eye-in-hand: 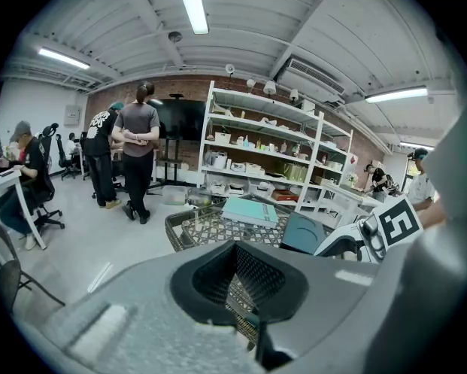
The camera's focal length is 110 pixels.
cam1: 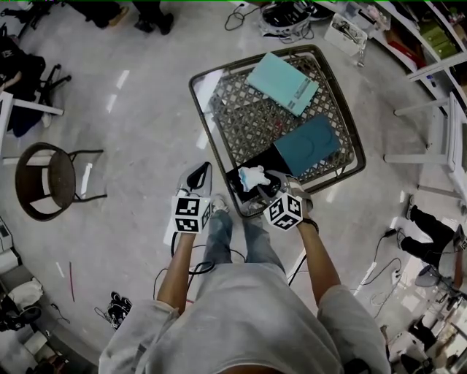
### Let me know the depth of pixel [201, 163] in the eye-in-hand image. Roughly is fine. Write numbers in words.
One hundred seventy-seven centimetres

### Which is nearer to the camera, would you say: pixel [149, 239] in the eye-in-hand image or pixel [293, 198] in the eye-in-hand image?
Pixel [149, 239] in the eye-in-hand image

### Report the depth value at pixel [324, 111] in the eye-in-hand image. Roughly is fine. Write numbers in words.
Two hundred eleven centimetres

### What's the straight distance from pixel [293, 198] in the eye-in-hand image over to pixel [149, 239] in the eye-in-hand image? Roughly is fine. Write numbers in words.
Two hundred forty-nine centimetres

